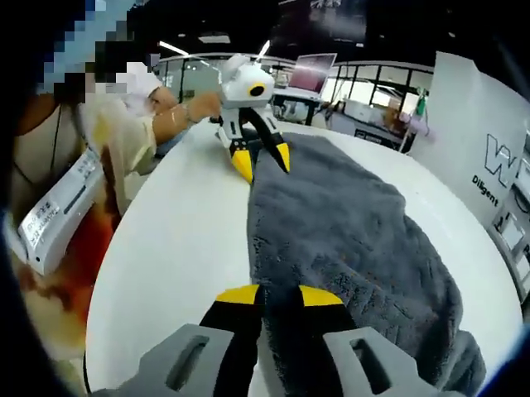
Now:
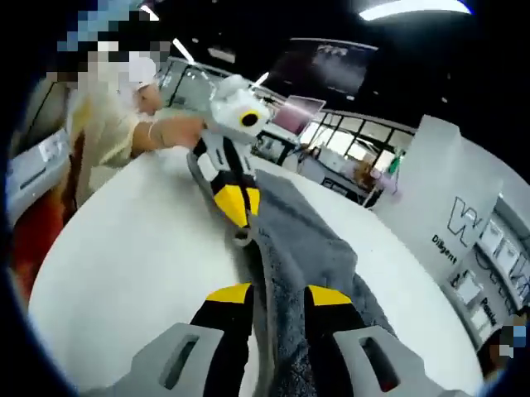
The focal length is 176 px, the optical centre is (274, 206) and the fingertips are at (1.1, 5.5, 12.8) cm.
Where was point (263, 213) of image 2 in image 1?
[302, 171]
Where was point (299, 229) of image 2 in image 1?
[345, 179]
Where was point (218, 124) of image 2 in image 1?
[231, 101]
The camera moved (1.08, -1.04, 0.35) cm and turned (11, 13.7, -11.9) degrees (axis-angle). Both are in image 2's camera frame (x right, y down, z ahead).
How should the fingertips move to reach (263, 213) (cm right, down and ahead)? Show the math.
In image 1: (302, 171)
Lens distortion: small
Corrected for the turn = (302, 171) rotated by (-11, -13.7, 11.9) degrees = (263, 207)
Shift in y = 207 − 213 = -6 px, too small to triangulate
Estimated depth ≈ 30.0 cm
Right of the camera = (x − centre x) × depth / focal length = (263 − 274) × 30.0 / 176 = -1.9 cm
Down from the camera = (y − centre y) × depth / focal length = (213 − 206) × 30.0 / 176 = 1.2 cm
Offset = (right, down, depth) − fingertips = (-1.9, 1.2, 30.0) − (1.1, 5.5, 12.8) = (-3.0, -4.3, 17.2) cm
If I closed now, would that point be between the fingertips? no
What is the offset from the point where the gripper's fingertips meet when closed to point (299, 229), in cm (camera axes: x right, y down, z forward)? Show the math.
In image 1: (345, 179)
Lens distortion: small
Corrected for the turn = (345, 179) rotated by (-11, -13.7, 11.9) degrees = (300, 224)
Shift in y = 224 − 229 = -5 px, too small to triangulate
Estimated depth ≈ 30.1 cm
Right of the camera ≈ 4.3 cm
Down from the camera ≈ 4.1 cm
Offset = (right, down, depth) − fingertips = (4.3, 4.1, 30.1) − (1.1, 5.5, 12.8) = (3.2, -1.4, 17.3) cm
If I closed now, would that point be between the fingertips? no
